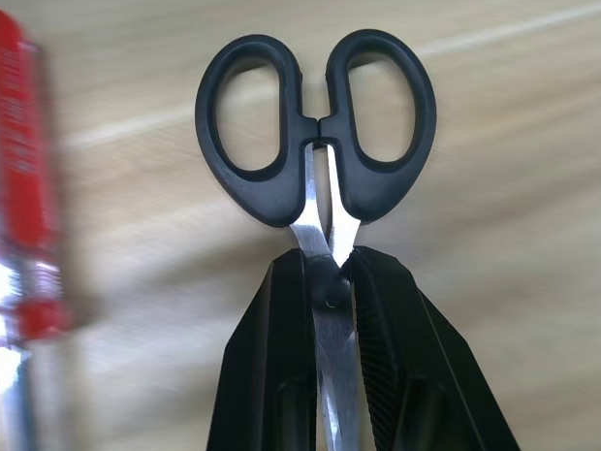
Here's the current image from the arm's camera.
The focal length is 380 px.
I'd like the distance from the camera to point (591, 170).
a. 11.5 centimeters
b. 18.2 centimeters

a

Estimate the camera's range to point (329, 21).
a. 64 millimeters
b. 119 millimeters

b

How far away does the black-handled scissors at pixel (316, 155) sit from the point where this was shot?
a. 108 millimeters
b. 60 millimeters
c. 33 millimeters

a

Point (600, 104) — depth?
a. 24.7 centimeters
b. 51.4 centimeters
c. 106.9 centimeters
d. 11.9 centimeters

d

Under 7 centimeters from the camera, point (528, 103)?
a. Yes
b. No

b

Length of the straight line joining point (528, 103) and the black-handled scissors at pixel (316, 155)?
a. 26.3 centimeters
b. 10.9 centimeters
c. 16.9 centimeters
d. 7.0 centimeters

d

